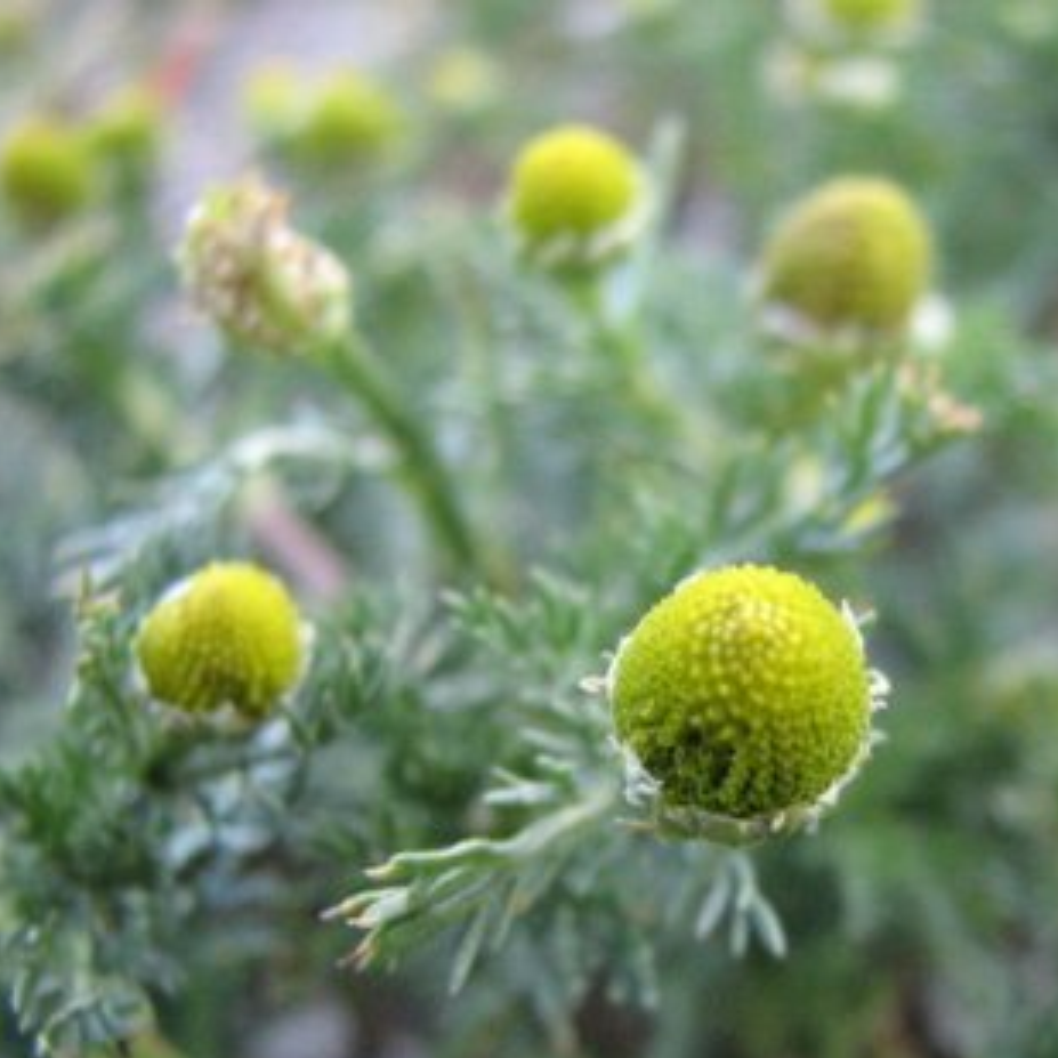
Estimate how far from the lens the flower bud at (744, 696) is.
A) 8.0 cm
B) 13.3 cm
A
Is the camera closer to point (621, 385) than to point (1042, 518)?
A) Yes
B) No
A
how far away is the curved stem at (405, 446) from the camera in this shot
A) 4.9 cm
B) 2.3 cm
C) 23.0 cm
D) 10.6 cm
D
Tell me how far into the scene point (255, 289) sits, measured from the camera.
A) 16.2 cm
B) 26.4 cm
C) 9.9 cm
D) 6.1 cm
C
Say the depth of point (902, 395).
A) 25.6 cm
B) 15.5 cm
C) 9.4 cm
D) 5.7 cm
C
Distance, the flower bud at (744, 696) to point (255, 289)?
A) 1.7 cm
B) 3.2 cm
B
